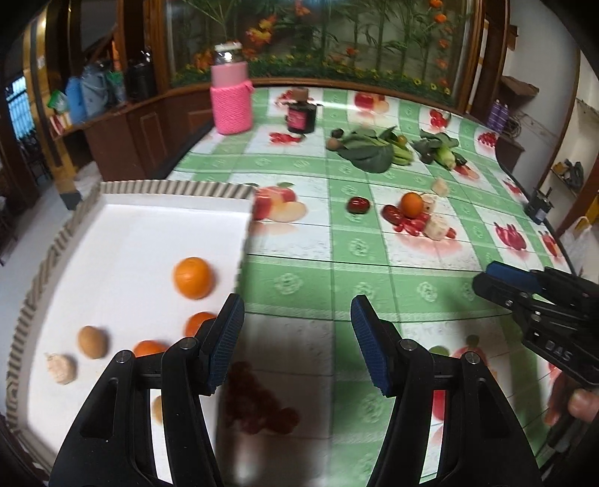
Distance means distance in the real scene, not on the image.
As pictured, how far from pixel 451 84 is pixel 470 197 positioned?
126.7 centimetres

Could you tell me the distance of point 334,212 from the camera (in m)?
0.263

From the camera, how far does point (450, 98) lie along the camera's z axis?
3.199 ft

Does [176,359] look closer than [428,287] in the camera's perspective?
Yes

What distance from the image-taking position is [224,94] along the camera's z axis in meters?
0.337

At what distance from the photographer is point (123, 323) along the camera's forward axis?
0.489ft

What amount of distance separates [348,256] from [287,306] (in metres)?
0.079

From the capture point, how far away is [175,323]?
16.0 cm

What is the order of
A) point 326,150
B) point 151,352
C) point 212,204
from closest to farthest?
point 151,352, point 212,204, point 326,150

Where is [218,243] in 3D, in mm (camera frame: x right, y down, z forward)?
(-77, -1, 218)

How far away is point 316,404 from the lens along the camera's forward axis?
13.2cm

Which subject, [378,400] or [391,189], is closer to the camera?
[378,400]

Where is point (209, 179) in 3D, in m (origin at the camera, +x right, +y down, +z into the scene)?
(-0.124, -0.093, 0.301)

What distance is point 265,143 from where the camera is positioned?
37.9cm

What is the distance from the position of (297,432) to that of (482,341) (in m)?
0.187

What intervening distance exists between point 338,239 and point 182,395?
206 mm

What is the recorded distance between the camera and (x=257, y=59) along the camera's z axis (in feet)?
3.032
